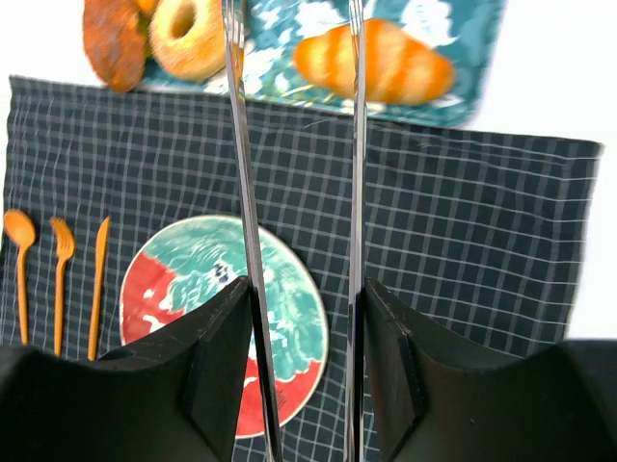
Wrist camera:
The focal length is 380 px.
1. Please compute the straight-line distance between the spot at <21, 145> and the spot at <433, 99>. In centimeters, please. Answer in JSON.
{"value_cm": 45.1}
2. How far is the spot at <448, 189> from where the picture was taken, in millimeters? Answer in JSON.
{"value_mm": 317}
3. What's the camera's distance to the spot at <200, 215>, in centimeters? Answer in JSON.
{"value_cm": 37.6}
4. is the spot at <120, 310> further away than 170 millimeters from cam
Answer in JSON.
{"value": true}
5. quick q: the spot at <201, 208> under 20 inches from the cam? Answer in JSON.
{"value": true}
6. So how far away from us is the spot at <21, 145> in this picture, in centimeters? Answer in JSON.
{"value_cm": 43.4}
